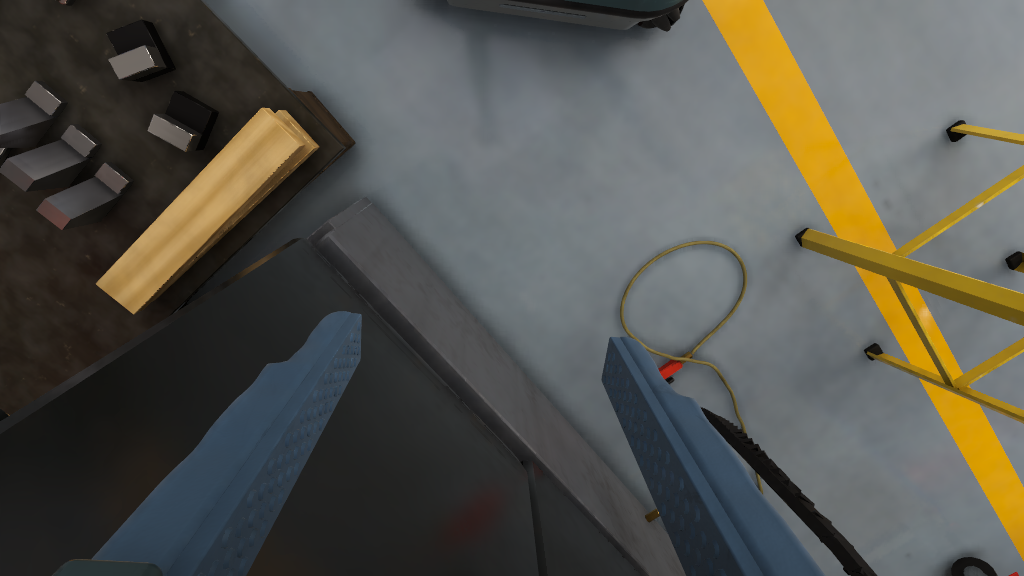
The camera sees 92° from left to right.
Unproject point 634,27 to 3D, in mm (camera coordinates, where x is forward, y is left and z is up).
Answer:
(925, -226, 481)

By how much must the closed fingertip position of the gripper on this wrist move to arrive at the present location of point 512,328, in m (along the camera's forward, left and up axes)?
(0.940, -0.010, -0.070)

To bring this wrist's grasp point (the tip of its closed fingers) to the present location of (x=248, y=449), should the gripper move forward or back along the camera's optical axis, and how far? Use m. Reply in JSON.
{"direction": "back", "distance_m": 0.074}

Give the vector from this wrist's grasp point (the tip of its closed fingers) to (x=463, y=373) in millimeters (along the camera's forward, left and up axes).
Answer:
(643, 70, -118)

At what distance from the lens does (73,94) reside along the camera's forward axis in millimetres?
791

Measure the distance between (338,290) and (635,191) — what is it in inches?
25.05

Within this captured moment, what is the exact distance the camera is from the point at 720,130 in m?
0.99

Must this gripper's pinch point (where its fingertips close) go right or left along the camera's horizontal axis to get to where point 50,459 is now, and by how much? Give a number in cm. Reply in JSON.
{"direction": "left", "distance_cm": 23.4}

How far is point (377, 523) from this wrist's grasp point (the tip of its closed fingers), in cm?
34.6

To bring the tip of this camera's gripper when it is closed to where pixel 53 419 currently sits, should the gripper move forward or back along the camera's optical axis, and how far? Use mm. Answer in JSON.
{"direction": "forward", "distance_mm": 110}

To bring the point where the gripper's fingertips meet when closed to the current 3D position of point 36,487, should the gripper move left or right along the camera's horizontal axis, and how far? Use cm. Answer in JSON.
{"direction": "left", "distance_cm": 22.9}

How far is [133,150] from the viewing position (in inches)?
32.33

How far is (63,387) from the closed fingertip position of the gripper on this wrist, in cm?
28.8

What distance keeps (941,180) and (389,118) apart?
1.14 m

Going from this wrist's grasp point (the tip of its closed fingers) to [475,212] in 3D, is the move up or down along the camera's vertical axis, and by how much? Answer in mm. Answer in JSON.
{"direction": "up", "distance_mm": 174}

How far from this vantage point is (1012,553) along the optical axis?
4.585 ft

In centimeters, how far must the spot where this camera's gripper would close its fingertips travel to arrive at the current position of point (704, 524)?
8.9

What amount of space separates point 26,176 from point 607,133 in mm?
952

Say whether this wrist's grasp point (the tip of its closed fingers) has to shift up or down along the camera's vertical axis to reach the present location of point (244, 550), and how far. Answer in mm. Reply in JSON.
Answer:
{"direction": "down", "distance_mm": 24}

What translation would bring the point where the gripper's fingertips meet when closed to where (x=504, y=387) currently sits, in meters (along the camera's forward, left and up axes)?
(0.774, 0.005, -0.167)
